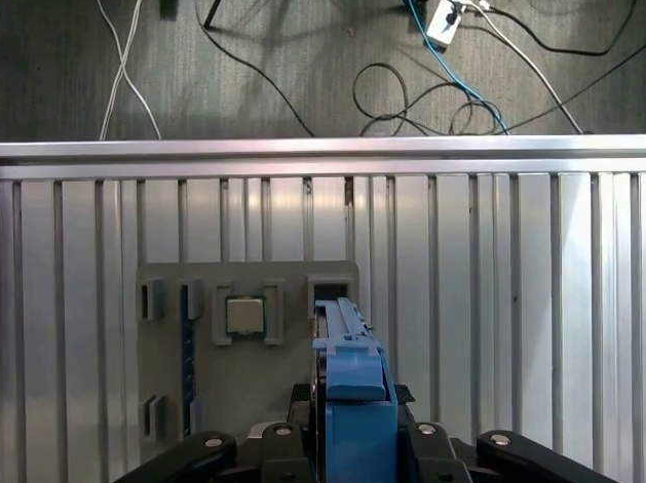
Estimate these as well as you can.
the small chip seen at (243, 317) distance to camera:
14.5 inches.
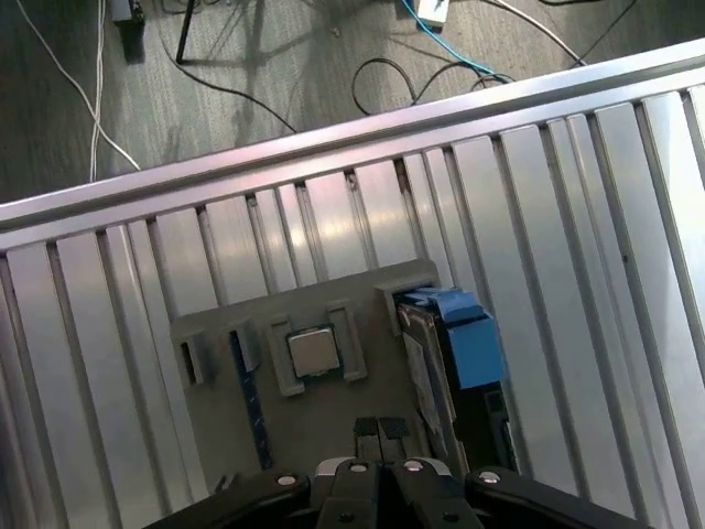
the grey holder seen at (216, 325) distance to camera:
13.0 inches.
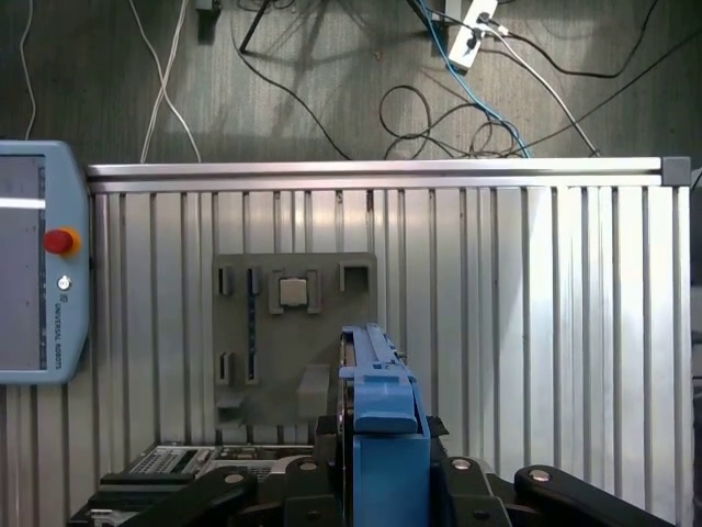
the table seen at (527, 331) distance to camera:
22.2 inches.
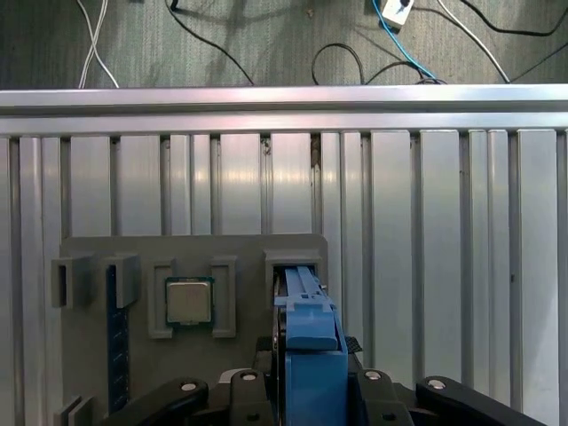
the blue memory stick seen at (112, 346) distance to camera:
9.8 inches.
